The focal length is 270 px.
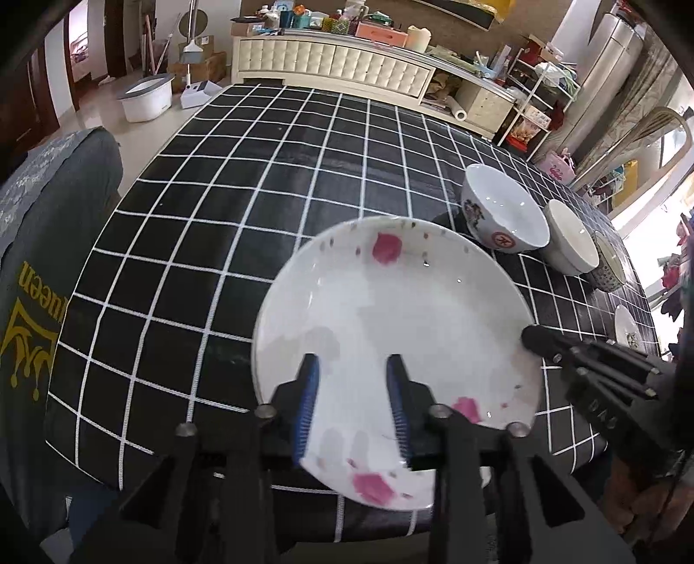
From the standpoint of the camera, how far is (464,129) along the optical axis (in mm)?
1433

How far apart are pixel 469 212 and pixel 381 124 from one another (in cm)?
21.9

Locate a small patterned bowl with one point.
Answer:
[610,265]

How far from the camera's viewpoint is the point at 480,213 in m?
0.219

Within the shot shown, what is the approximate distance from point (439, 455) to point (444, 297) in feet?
0.468

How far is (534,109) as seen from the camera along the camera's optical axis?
1.082 metres

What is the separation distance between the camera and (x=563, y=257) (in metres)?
0.245

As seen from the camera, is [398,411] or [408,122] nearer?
[398,411]

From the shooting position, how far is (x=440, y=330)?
18.4cm

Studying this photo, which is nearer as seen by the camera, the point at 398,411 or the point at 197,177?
the point at 398,411

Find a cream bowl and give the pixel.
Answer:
(571, 243)

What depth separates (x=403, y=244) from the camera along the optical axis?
0.188m

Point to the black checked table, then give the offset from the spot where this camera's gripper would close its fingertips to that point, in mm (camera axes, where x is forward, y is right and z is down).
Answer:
(243, 182), offset (100, -104, -140)

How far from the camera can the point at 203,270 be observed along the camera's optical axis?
181 millimetres

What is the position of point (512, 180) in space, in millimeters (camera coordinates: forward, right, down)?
(258, 197, -134)

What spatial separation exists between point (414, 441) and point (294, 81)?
1692mm

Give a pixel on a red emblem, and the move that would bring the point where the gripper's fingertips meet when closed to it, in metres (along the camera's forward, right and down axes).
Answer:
[503,239], offset (0.086, 0.144, -0.083)

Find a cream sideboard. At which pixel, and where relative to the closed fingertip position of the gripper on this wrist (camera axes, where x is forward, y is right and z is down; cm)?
[330, 65], offset (95.3, -11.0, -128.8)

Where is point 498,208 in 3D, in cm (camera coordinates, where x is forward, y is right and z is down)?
(26.7, 17.4, -9.7)

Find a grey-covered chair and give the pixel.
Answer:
(44, 260)

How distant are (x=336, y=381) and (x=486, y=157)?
45.3cm

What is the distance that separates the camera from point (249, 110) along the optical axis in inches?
11.88

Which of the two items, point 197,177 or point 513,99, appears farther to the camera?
point 513,99
